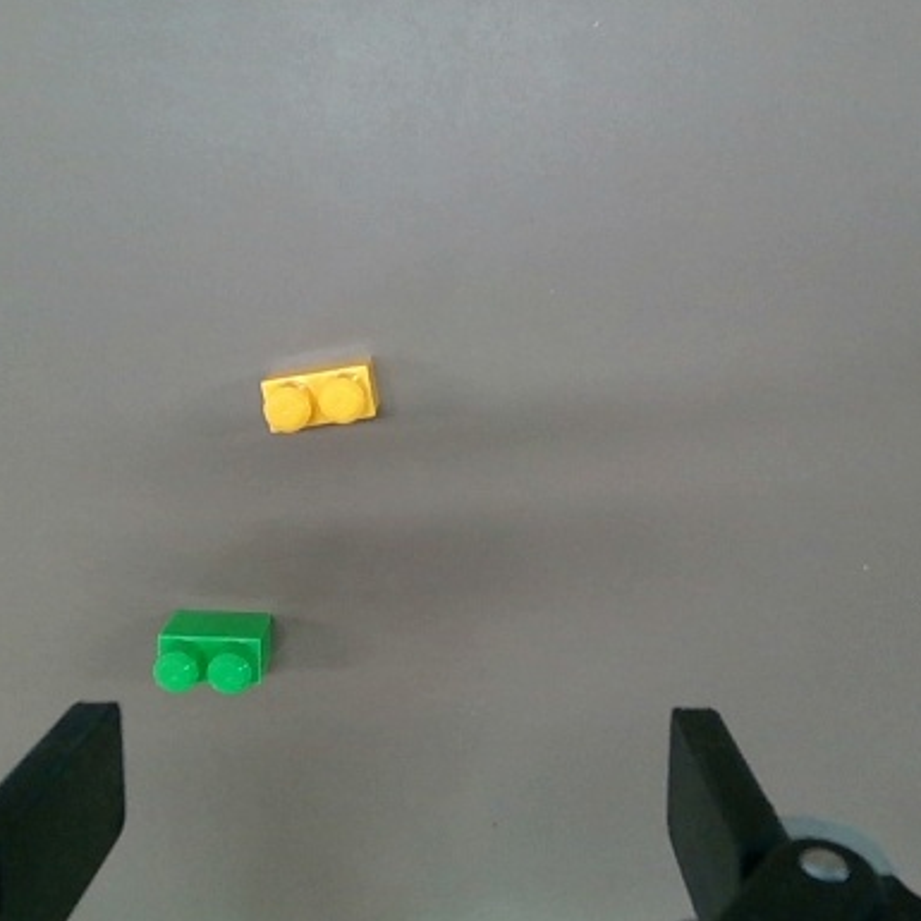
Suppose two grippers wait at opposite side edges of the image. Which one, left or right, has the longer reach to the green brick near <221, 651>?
Right
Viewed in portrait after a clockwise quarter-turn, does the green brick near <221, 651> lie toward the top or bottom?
Top
